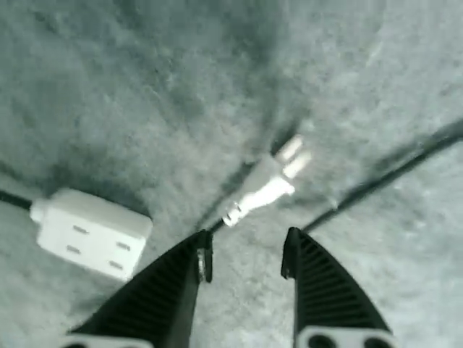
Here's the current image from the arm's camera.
the white outlet block long side	6 centimeters.
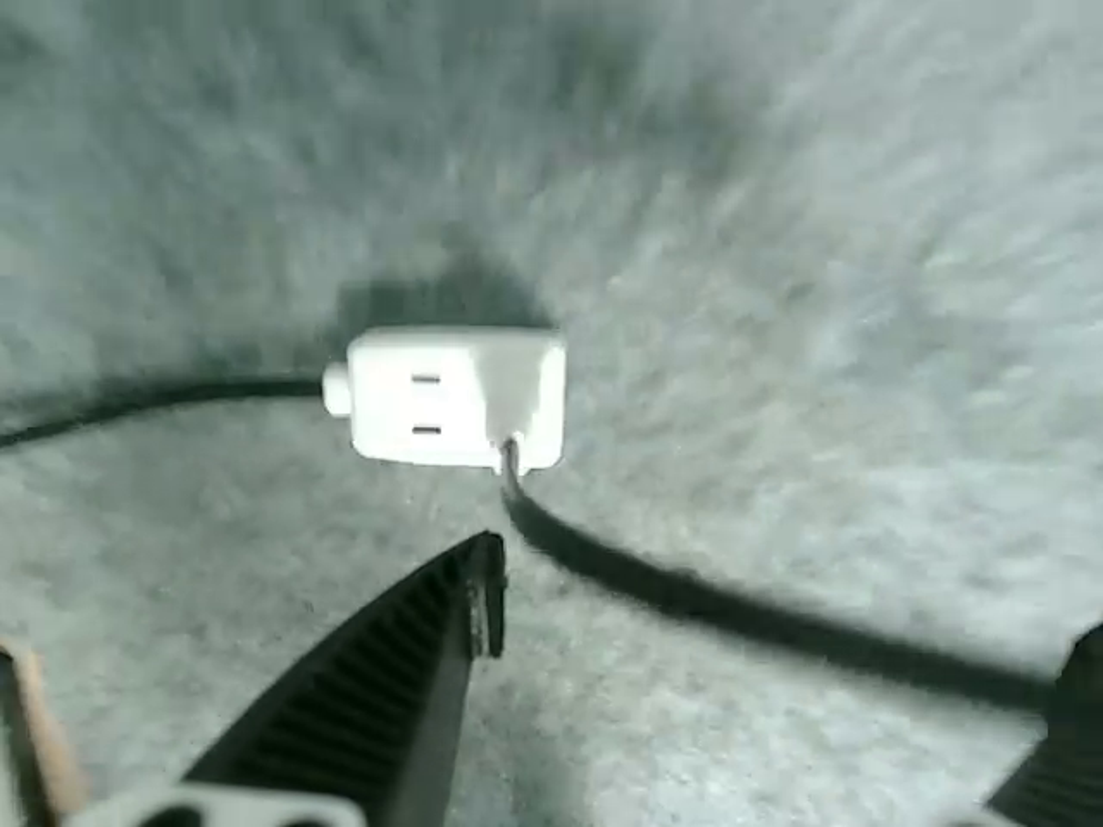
the socket long side	6 centimeters.
